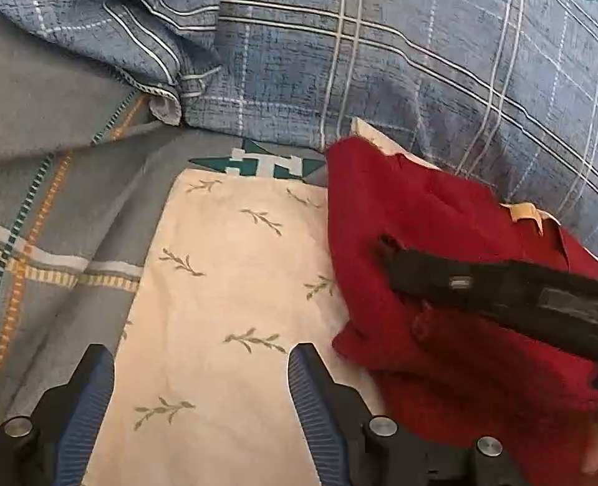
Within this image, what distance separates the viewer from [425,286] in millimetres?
151

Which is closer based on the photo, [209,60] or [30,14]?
[30,14]

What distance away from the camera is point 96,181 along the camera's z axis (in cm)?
18.2

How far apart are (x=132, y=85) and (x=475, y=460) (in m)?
0.27

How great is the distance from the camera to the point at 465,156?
32.9 cm

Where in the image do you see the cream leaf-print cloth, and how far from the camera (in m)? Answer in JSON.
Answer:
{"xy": [212, 343], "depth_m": 0.155}

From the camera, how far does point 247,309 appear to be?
0.17 metres

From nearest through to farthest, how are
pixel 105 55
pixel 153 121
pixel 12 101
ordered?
pixel 12 101 < pixel 105 55 < pixel 153 121

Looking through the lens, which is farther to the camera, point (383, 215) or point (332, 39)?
point (332, 39)

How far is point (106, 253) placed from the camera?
0.18 m

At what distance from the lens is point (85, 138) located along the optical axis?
6.74 inches

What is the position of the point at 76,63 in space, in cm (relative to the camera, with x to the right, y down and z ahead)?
(-12.4, -10.9, 18.0)

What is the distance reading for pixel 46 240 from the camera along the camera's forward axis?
143 millimetres

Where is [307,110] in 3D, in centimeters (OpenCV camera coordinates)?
(1.1, -11.2, 31.4)

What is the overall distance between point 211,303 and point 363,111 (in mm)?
217

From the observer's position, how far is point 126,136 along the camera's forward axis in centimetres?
20.6

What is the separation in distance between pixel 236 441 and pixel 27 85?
0.627 ft

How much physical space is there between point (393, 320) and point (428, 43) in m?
0.24
